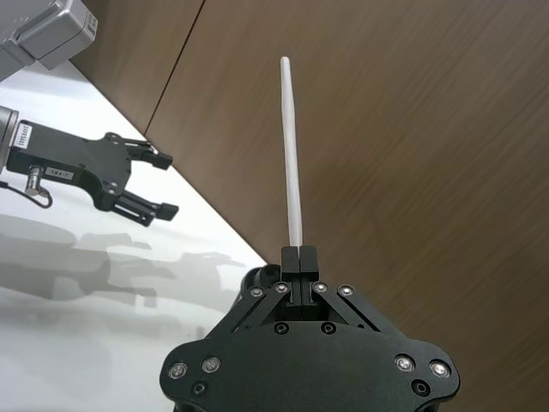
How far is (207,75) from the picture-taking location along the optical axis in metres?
0.643

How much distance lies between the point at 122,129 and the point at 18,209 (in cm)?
37.6

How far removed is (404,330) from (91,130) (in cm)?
66.5

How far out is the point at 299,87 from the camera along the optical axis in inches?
21.19

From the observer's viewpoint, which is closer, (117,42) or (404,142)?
(404,142)

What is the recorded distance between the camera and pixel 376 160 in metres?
0.484

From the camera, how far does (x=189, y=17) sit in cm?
67.0

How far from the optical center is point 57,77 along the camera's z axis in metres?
0.762

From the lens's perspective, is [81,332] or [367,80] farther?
[367,80]

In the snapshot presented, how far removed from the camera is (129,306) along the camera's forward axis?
1.259 ft

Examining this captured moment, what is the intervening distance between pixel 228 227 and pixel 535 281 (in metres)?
0.462

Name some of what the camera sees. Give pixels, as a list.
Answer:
- straw (292, 154)

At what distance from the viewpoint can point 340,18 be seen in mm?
496

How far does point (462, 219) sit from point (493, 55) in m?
0.202

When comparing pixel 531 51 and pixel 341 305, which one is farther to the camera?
pixel 531 51

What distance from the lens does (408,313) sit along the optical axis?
1.558 ft

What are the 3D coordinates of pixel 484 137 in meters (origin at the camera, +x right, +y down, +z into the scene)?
(0.258, -0.084, 0.413)

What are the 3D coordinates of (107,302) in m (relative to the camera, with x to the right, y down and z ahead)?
(-0.188, 0.108, 0.374)
